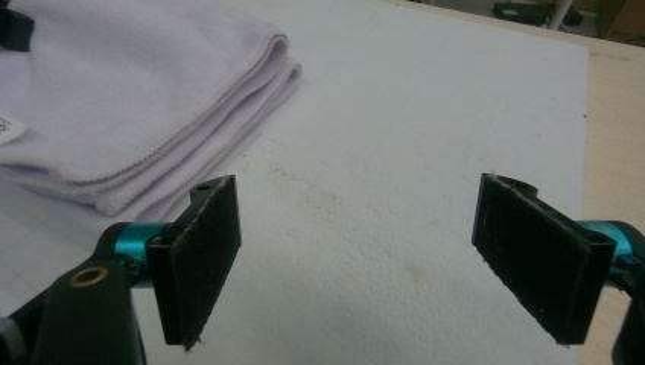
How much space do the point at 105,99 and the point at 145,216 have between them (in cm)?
7.8

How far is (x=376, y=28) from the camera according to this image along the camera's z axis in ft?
1.115

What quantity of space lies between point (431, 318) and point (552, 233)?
8.9 cm

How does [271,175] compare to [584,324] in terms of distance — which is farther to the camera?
[271,175]

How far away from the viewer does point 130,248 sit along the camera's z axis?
0.074 meters

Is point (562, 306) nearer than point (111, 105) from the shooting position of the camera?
Yes

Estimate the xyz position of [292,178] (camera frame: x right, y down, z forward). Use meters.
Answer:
(-0.018, -0.002, 0.200)

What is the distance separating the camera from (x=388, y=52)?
0.306 metres

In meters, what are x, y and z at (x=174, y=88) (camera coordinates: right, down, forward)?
(-0.090, -0.057, 0.201)

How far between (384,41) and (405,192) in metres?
0.190

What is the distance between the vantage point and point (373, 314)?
0.147 metres

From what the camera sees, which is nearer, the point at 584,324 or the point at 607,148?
the point at 584,324

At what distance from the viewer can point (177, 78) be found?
0.673 feet

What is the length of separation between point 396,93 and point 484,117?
0.067 m

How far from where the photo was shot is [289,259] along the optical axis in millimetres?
165

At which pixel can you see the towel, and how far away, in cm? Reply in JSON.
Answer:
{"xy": [130, 98], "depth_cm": 19.8}

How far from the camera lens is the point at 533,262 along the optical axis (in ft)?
0.253

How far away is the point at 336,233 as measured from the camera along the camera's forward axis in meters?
0.175
